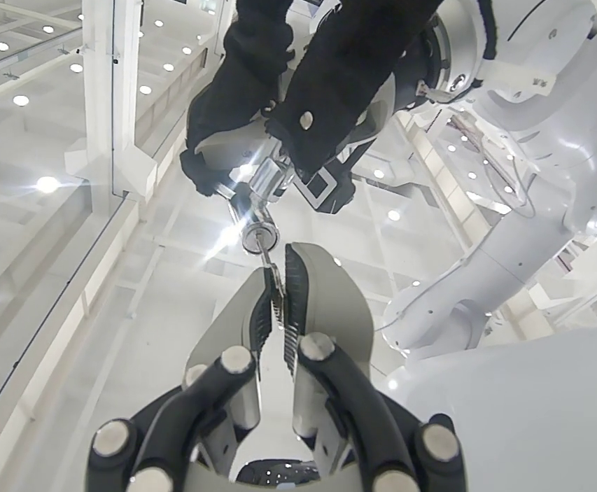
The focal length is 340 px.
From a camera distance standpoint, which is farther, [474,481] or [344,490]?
[474,481]

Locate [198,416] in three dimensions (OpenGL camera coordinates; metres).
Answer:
(-0.023, -0.040, -0.076)

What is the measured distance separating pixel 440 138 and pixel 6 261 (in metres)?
6.571

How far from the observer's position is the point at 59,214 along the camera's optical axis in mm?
3784

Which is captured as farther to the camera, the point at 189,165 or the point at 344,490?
the point at 189,165

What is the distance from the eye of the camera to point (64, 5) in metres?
5.323

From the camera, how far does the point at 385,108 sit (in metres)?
0.205

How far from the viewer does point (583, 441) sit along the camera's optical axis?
264 mm

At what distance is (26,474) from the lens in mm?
2303

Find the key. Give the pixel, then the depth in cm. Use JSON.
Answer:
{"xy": [277, 288], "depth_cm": 13.1}

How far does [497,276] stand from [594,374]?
21.1cm

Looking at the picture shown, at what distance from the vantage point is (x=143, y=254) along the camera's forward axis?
415.7 centimetres

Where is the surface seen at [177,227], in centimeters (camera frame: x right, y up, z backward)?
(-166.9, 27.1, -459.9)

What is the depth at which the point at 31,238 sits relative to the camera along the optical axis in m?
3.376

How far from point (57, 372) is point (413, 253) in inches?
187.01

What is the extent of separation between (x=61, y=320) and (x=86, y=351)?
46.1 centimetres

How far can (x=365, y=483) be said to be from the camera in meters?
0.064

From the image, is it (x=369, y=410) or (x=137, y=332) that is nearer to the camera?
(x=369, y=410)
